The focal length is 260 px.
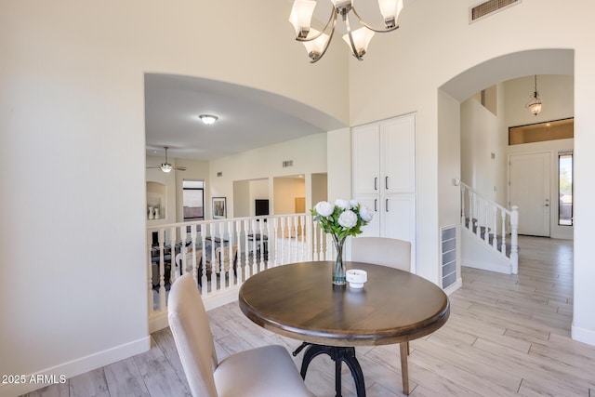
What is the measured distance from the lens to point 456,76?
9.48ft

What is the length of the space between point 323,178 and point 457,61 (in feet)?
13.5

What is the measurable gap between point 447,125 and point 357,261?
230 centimetres

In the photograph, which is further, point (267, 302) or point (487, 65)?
point (487, 65)

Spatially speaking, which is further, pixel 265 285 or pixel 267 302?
pixel 265 285

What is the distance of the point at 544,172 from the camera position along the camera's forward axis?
6988 millimetres

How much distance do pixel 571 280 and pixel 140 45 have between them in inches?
225

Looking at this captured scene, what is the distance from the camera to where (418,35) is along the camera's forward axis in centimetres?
318

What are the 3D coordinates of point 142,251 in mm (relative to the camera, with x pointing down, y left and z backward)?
(429, 1253, -2145)

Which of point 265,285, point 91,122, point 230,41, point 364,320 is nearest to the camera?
point 364,320

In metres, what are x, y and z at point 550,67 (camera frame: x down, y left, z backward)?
(-1.34, -2.59, -2.71)

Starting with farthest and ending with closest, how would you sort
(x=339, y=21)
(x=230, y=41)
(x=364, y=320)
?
(x=339, y=21) > (x=230, y=41) > (x=364, y=320)

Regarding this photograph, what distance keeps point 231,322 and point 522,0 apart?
13.4 ft

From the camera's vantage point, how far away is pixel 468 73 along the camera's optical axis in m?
2.88

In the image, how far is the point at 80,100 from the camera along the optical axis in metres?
1.88

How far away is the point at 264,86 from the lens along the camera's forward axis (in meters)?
2.85

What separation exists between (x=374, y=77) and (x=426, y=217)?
1960 millimetres

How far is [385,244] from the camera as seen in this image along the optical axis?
2049 millimetres

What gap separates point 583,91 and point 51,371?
14.7ft

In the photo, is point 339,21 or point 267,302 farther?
point 339,21

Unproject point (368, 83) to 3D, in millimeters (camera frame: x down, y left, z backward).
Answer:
(-1579, -974, -3629)

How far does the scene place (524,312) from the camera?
8.90ft

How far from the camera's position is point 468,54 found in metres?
2.79
